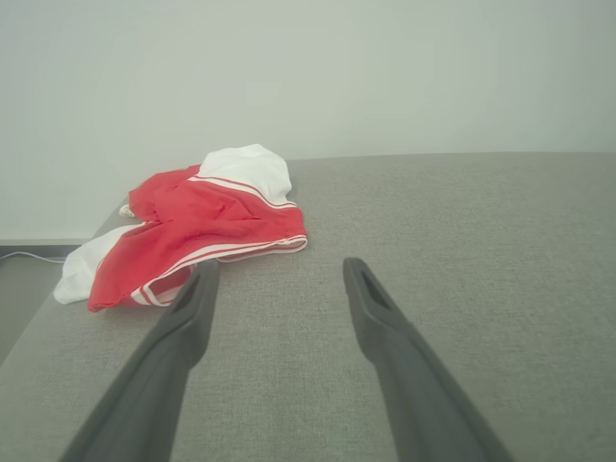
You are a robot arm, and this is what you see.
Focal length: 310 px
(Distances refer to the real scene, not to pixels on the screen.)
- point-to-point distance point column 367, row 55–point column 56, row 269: 1014 millimeters
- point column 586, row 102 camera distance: 667 millimeters
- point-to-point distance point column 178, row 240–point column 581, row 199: 471 millimeters
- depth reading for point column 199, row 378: 221 millimeters
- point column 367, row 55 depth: 622 millimeters
